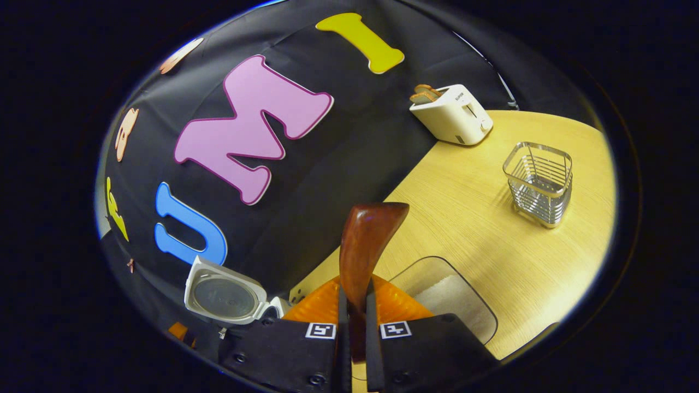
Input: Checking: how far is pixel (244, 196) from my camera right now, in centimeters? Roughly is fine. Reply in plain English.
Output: The distance from the camera to pixel (244, 196) is 40cm.
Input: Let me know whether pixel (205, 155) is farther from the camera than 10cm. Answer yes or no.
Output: yes
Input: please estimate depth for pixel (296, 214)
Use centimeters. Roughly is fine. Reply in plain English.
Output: Along the camera's viewing axis, pixel (296, 214) is 49cm out.
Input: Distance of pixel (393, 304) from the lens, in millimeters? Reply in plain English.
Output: From the viewpoint of this photo, pixel (393, 304) is 90mm away.
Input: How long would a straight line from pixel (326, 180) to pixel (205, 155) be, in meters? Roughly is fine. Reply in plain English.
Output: The distance separating pixel (326, 180) and pixel (205, 155) is roughly 0.35m.
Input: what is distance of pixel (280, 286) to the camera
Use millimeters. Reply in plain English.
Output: In camera coordinates, pixel (280, 286) has a depth of 532mm.
